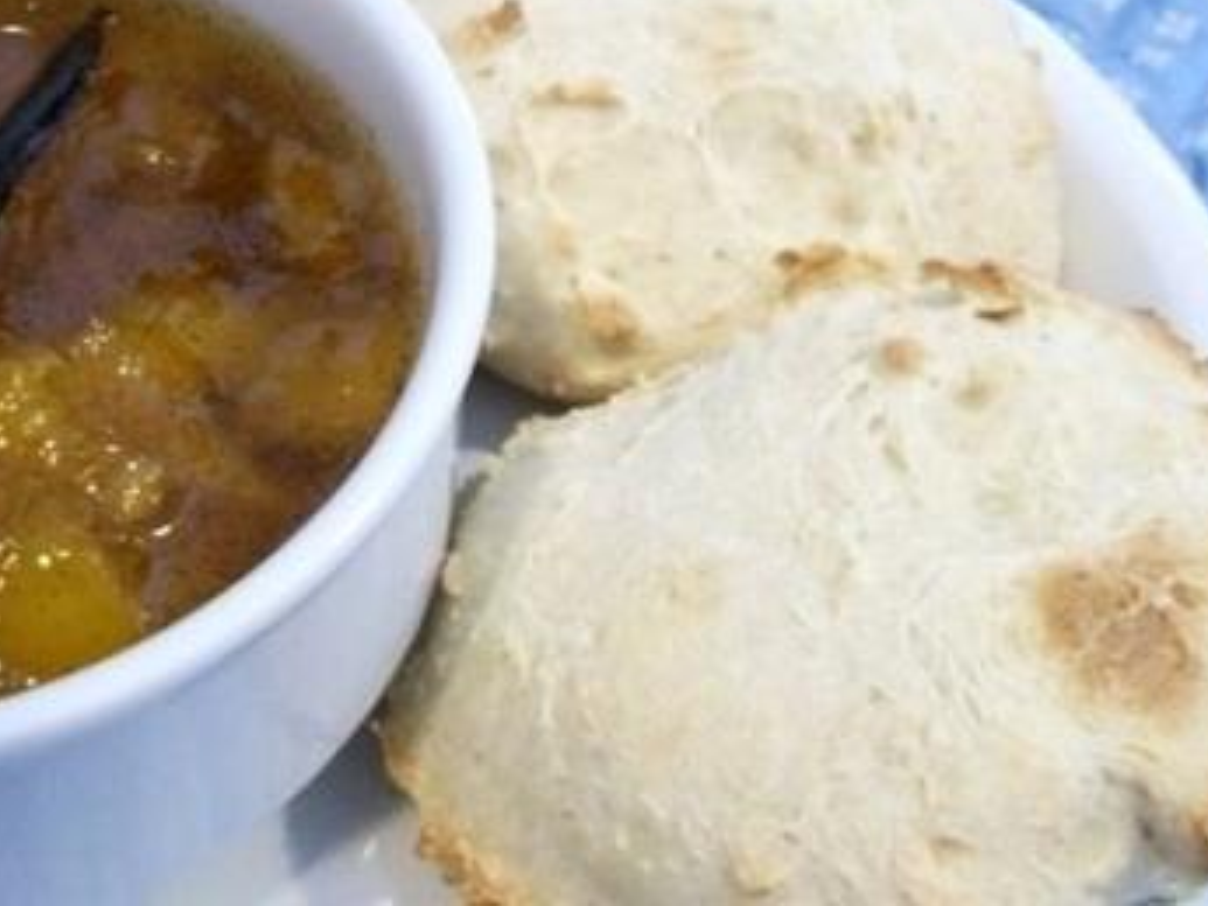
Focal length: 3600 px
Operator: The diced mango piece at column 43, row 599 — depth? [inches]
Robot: Roughly 14.2 in.
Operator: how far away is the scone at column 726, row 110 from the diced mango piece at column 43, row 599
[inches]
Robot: It comes to 4.4 in.
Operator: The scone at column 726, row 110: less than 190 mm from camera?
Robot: no
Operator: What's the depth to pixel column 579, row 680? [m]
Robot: Roughly 0.383 m from the viewpoint.
